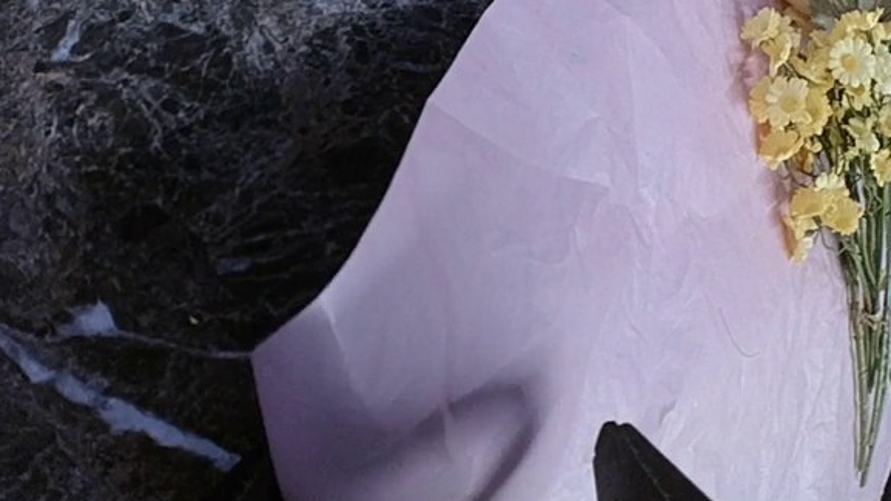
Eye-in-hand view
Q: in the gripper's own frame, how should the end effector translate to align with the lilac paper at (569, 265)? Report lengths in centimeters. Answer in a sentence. The in-plane displacement between the gripper axis and the lilac paper amounts to 3.1 centimeters right and 1.2 centimeters up.
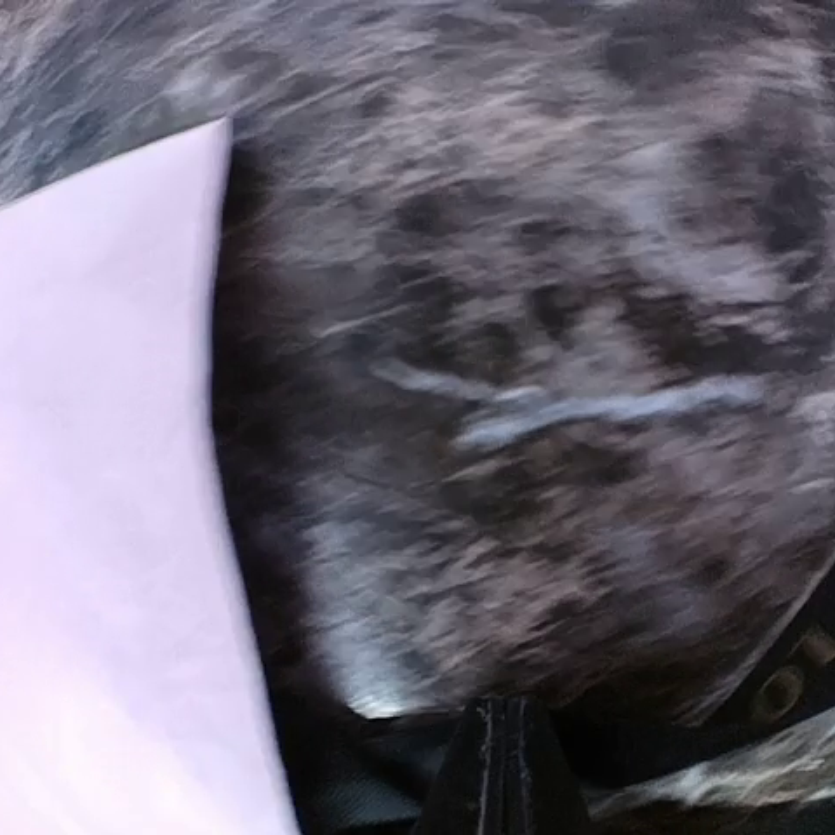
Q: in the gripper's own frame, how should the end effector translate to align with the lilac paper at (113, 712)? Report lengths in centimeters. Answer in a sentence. The in-plane displacement between the gripper axis and the lilac paper amounts to 8.5 centimeters left and 1.4 centimeters down.
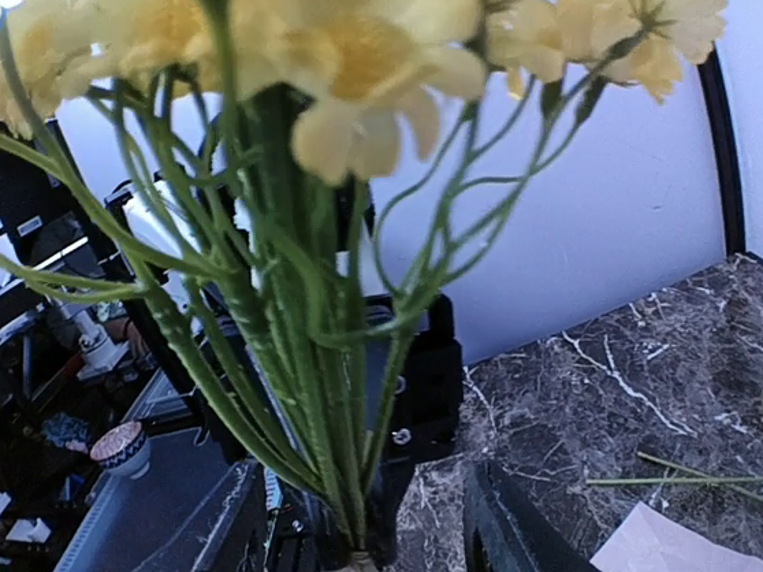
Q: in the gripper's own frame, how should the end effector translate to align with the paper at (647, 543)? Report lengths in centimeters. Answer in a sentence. The in-plane displacement between the gripper axis and the paper amounts to 25.3 centimeters right and 28.6 centimeters down.
